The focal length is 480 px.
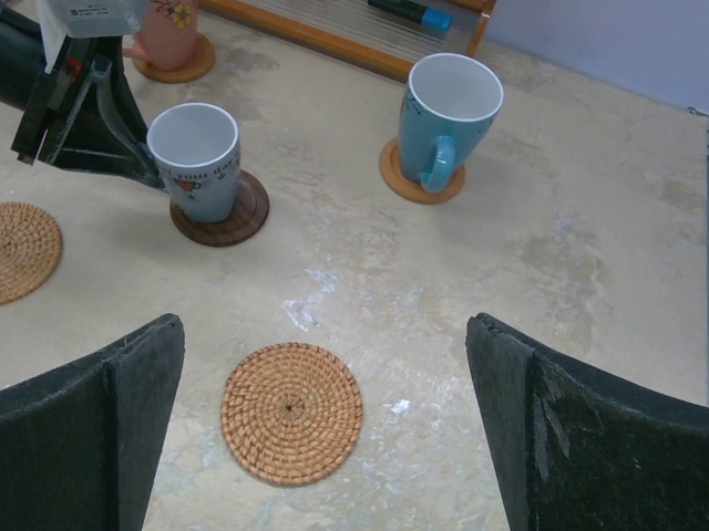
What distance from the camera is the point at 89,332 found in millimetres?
368

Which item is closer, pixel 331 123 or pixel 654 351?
pixel 654 351

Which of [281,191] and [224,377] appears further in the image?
[281,191]

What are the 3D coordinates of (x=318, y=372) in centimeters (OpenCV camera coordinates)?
(-2.9, 8.4, 37.7)

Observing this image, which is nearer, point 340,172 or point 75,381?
point 75,381

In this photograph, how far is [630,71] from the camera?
630 millimetres

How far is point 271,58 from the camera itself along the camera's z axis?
1.824 ft

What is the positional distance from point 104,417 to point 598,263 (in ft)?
1.582

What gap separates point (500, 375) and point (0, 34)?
334 mm

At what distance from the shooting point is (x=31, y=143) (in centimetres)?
31.1

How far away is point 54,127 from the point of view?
0.310 meters

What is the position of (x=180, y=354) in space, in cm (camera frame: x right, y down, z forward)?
(-5.3, 2.7, 14.2)

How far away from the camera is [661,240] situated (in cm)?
50.7

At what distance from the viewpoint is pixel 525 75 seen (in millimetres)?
608

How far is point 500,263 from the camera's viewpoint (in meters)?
0.461

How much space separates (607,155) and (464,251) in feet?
0.771

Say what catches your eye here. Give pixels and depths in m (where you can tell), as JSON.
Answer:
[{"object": "dark brown coaster", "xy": [234, 221], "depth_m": 0.432}, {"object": "small grey-blue cup", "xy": [195, 160]}]

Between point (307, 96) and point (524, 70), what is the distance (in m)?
0.282
